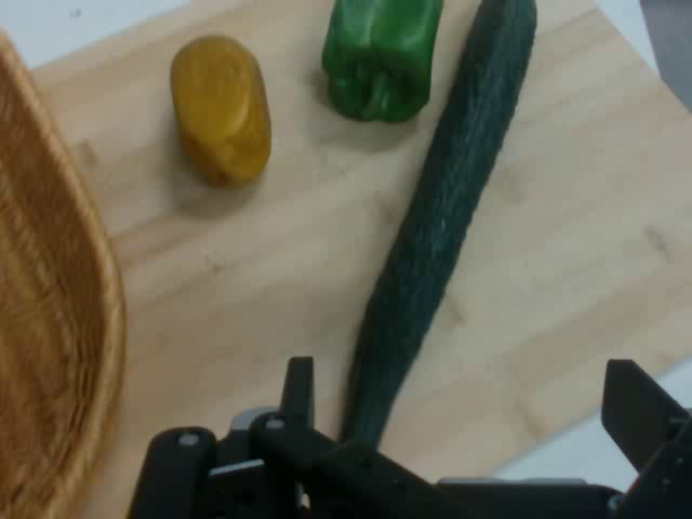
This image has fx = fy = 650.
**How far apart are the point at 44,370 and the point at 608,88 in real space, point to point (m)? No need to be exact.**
About 0.37 m

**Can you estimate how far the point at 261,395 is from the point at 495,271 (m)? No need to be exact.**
About 0.15 m

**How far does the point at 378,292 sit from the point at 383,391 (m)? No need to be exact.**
About 0.05 m

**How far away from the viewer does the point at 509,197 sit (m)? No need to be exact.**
About 0.39 m

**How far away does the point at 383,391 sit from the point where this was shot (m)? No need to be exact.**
About 0.33 m

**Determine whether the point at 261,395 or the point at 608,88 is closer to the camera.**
The point at 261,395

